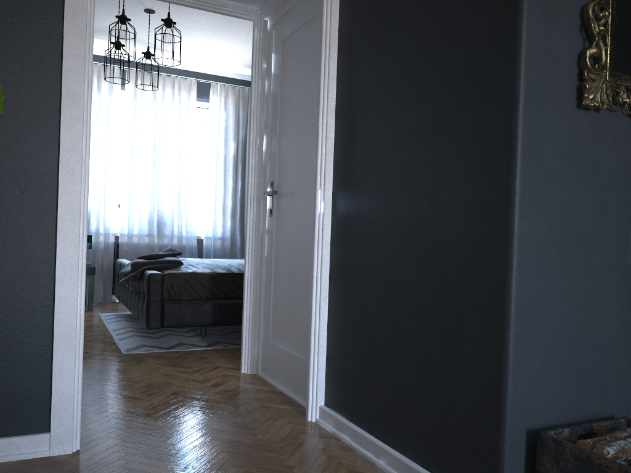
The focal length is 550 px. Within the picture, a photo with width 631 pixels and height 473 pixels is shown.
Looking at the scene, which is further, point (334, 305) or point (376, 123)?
point (334, 305)

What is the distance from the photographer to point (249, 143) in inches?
132

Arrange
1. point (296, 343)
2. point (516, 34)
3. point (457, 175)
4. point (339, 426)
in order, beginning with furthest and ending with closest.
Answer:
point (296, 343), point (339, 426), point (457, 175), point (516, 34)

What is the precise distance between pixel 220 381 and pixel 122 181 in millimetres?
4033

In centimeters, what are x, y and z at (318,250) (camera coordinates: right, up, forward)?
(2, -2, 251)

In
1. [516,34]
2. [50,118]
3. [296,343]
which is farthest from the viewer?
[296,343]

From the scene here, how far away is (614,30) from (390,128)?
0.79 meters

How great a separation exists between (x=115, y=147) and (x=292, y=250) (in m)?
4.27

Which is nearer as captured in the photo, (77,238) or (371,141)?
(77,238)

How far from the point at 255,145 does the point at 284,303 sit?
3.30 ft

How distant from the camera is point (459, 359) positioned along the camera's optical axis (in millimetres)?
1710

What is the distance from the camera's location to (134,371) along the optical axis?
3303 mm

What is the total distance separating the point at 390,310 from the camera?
2.06 m

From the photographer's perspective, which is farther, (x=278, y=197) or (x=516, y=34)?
(x=278, y=197)

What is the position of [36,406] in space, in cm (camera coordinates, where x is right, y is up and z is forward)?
(-104, -60, 203)

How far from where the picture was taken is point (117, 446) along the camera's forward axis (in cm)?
213

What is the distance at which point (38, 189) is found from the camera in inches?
79.4

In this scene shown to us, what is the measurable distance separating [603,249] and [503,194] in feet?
1.34

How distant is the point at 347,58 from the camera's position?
7.92 ft

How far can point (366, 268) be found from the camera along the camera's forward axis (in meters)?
2.22

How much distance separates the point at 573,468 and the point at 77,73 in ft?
6.78

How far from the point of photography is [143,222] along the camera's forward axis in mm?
6536

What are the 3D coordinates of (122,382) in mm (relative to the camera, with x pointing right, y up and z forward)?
(-1083, -768, 3063)
